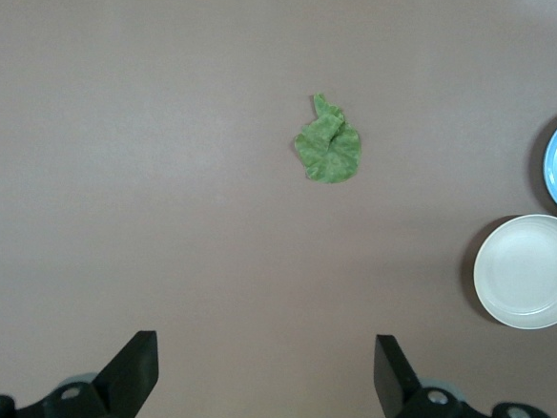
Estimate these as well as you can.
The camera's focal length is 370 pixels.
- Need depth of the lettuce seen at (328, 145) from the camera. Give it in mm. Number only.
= 616
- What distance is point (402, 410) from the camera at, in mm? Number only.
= 101
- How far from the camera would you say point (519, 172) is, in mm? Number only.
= 612
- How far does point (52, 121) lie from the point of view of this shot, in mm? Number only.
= 647
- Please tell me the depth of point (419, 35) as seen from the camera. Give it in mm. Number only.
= 601
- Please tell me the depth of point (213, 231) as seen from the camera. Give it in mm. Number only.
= 652
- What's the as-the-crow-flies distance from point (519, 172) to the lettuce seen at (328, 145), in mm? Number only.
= 329
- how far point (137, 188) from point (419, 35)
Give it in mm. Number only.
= 540
